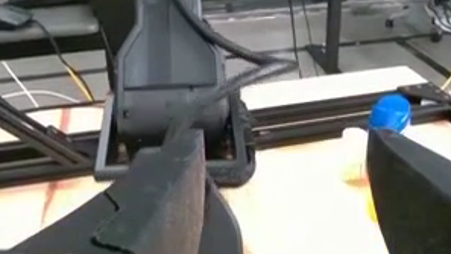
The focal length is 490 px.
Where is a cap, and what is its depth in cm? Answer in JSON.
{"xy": [392, 108], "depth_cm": 54.4}
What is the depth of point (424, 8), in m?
3.507
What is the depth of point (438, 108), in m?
0.689
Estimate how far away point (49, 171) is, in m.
0.571
